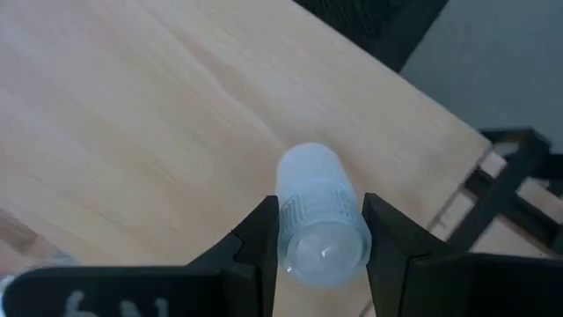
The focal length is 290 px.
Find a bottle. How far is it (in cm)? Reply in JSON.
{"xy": [325, 236], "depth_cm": 8.1}
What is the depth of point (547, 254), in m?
0.29
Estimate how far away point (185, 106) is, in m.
0.16
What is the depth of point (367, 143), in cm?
15.3
